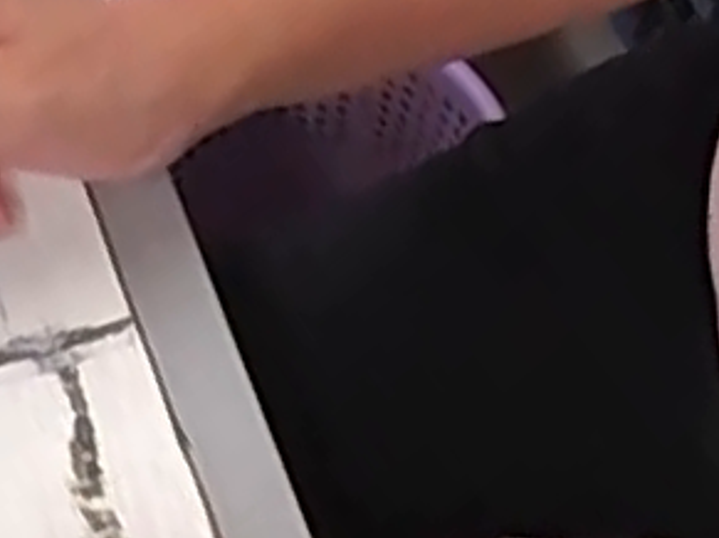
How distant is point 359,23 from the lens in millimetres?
439

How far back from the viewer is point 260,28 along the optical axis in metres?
0.422

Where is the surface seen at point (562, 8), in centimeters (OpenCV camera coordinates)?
(6.5, -8.3, 47.2)

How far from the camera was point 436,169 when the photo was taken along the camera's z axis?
598 millimetres

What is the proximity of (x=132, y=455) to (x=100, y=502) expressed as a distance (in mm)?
15

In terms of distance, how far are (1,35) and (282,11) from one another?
0.085 metres

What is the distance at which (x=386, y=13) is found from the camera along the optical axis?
1.454 feet

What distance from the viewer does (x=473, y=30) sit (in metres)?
0.462

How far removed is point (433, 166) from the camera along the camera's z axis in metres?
0.599

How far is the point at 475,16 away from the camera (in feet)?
1.507

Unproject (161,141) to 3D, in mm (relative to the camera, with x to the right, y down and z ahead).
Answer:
(-56, -36, 419)

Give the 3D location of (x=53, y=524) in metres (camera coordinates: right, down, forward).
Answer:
(-0.081, 0.067, 0.393)

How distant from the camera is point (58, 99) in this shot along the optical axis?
379mm

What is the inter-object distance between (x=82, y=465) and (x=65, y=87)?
102mm

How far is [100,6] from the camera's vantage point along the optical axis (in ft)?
1.312
